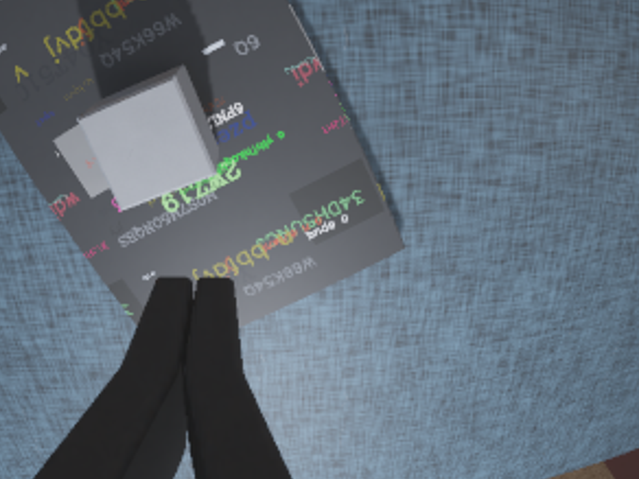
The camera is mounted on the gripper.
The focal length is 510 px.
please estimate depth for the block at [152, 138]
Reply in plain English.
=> Maybe 0.20 m.
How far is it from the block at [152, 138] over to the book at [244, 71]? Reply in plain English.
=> I'd say 0.06 m.
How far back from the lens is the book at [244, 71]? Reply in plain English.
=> Somewhere near 0.24 m.
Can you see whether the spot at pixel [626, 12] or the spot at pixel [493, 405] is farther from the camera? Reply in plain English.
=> Farther: the spot at pixel [493, 405]
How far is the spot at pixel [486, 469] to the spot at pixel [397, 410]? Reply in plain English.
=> They're about 0.14 m apart.
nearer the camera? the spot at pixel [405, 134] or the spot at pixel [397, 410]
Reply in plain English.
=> Closer: the spot at pixel [405, 134]
